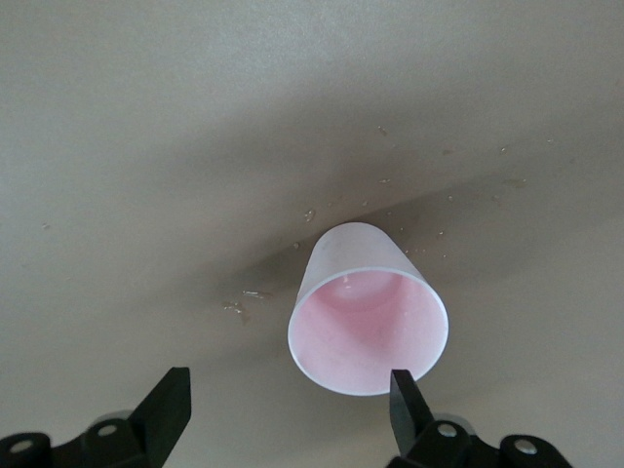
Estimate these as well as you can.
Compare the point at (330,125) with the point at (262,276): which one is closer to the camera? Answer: The point at (330,125).
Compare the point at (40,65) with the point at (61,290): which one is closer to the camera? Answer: The point at (40,65).
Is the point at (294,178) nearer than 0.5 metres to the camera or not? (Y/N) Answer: Y.
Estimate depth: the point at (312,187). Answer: 0.23 metres.
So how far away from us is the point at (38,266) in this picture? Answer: 0.26 metres.
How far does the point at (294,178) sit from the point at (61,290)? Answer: 0.18 metres.
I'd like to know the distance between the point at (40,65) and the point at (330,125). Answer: 0.16 metres.
